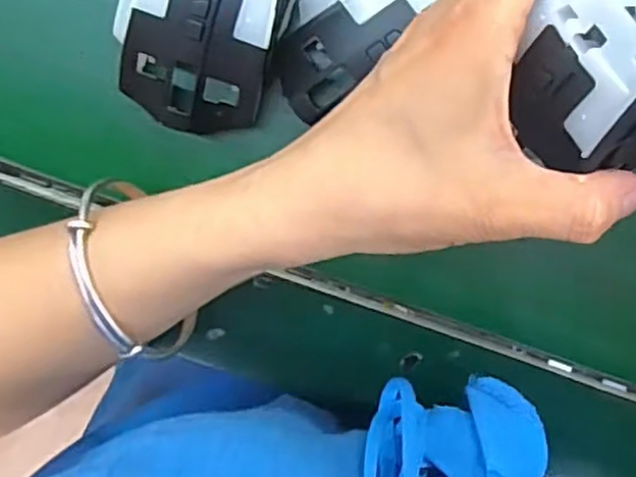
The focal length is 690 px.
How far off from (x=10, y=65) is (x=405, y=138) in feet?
0.645

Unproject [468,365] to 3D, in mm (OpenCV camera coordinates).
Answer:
(72, 59, 328)

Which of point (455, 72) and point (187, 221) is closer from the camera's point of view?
point (455, 72)

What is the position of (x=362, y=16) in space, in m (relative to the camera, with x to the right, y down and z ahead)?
(0.017, -0.087, 0.266)

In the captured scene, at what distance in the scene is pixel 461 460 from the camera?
0.865 ft

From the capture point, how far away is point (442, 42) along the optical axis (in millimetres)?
197

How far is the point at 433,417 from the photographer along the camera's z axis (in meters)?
0.275

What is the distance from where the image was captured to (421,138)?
0.651 feet

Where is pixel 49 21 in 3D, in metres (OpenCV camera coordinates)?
(-0.108, -0.092, 0.308)

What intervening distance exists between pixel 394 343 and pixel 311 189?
137 mm

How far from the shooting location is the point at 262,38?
272mm

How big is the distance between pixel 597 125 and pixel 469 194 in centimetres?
4.3

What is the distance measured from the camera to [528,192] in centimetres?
19.5

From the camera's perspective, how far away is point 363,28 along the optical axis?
0.874 feet

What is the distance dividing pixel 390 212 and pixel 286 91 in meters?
0.112

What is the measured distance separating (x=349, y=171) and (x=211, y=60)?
0.102 metres

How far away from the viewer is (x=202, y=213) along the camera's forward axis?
0.234 m

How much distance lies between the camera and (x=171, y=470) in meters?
0.231

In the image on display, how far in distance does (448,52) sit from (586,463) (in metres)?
0.243

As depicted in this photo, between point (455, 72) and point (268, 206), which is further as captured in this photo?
point (268, 206)
